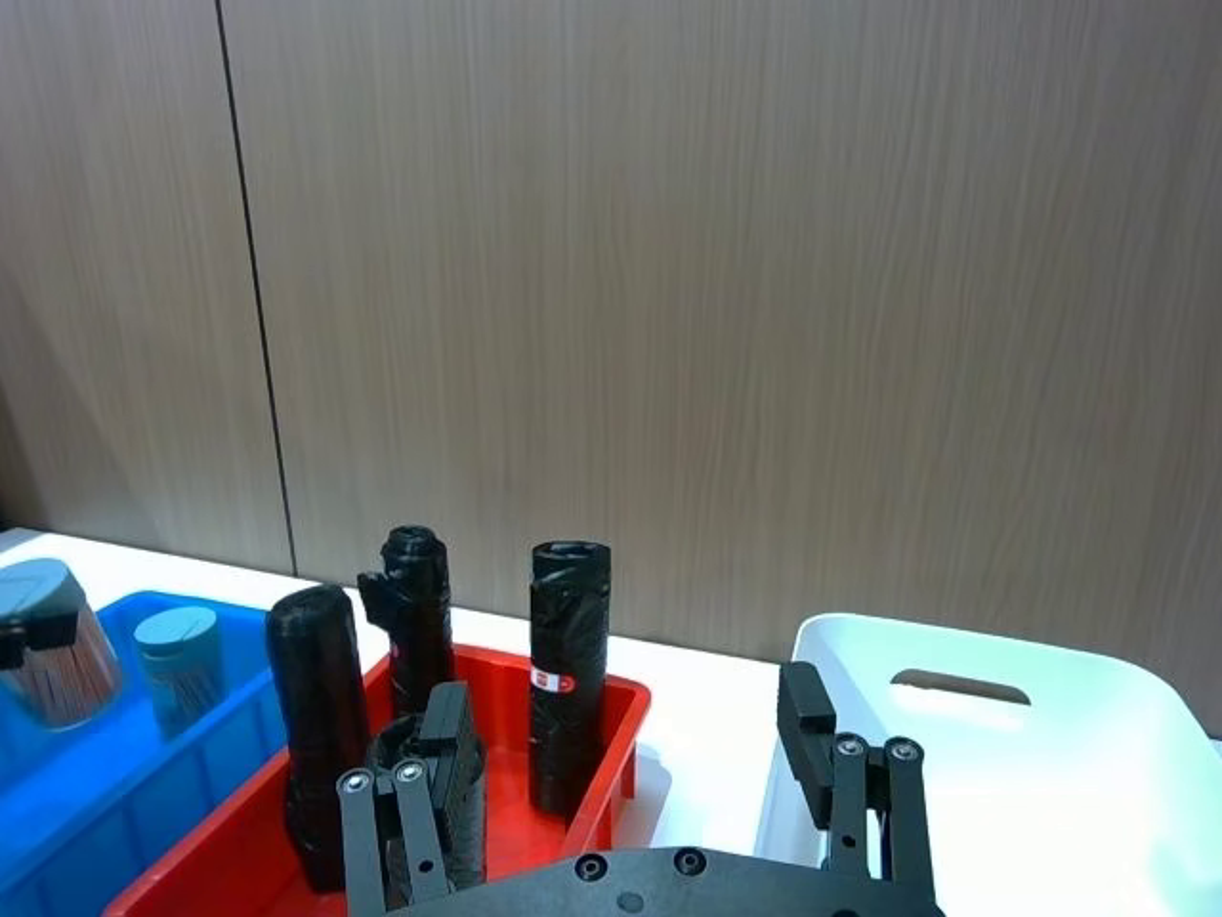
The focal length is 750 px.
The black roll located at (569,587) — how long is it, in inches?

roughly 6.4 in

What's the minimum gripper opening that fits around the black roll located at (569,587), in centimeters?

roughly 4.2 cm

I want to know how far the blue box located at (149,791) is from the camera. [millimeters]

roughly 385 mm

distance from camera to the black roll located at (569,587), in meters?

roughly 0.413 m

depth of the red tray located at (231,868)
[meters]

roughly 0.361 m

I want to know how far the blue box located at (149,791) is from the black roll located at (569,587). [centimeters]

roughly 24.1 cm

